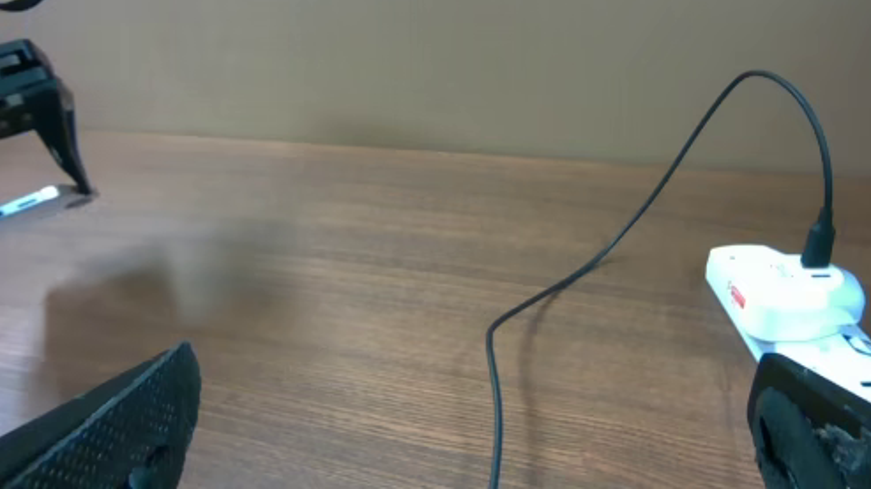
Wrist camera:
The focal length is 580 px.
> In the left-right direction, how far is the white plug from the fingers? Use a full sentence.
Taken left-right from the claw, the white plug is located 173 millimetres right.
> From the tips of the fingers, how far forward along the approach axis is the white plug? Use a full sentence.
Depth-wise, along the approach, the white plug lies in front of the fingers by 186 millimetres.
